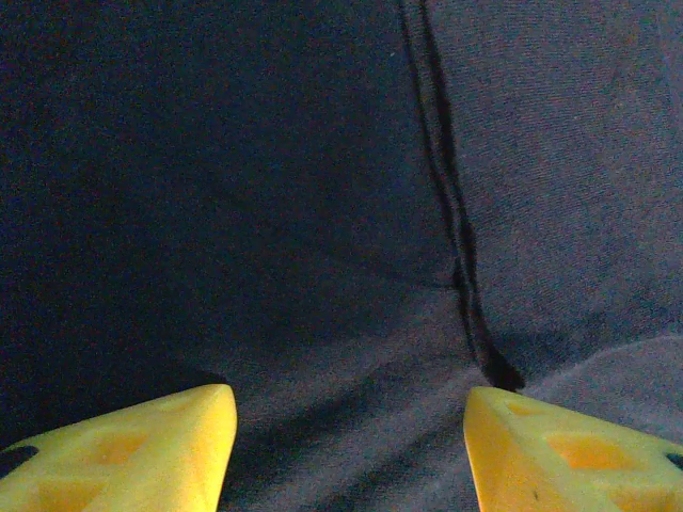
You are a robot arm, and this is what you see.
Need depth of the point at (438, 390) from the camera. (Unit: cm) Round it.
12cm

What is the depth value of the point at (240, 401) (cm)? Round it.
9cm

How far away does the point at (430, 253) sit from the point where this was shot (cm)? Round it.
12cm

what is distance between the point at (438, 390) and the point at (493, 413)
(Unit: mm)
46mm

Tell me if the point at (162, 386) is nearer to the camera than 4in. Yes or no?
yes

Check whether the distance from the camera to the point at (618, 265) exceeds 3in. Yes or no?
yes

